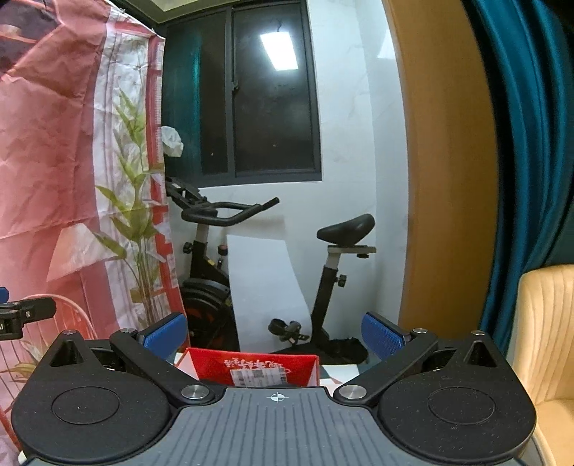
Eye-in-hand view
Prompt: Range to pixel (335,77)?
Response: About 3.8 ft.

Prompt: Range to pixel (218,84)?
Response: About 4.7 ft.

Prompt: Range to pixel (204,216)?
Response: About 3.1 ft.

